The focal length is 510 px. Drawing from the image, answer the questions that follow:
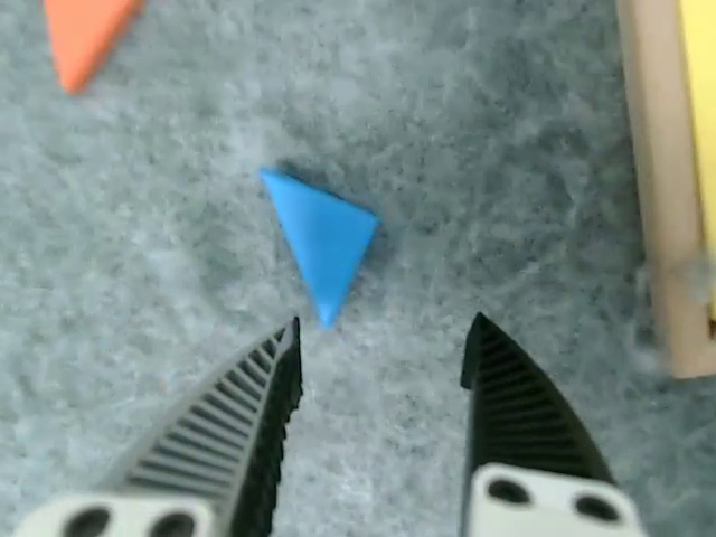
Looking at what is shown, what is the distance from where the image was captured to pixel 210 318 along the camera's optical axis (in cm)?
15.5

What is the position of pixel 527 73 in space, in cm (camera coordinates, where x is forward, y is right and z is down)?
(13.7, 4.8, -5.1)

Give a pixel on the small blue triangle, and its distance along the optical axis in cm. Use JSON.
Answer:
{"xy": [322, 237], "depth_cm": 14.2}

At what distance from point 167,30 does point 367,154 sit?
65 mm

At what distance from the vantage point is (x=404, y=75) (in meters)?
0.139

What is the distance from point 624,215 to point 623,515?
94mm

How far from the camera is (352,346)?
0.508 ft

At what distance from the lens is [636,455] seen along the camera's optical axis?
155 millimetres

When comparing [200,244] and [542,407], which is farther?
[200,244]

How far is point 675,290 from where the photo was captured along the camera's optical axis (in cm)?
13.3

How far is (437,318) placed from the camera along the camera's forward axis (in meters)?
0.151

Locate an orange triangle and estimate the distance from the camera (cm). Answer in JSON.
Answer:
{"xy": [84, 39], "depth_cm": 14.2}

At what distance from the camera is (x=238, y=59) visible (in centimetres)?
14.1

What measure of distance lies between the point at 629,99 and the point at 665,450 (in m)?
0.105

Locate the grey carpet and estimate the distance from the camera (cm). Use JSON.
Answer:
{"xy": [503, 134], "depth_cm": 14.0}

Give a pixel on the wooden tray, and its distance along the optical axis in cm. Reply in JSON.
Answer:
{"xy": [660, 201], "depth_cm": 13.1}

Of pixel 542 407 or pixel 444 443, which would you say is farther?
pixel 444 443

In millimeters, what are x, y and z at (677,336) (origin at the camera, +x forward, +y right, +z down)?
(135, 87, 19)

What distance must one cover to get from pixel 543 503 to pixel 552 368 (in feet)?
0.285

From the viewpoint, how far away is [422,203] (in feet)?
0.476

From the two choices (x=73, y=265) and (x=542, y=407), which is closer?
(x=542, y=407)
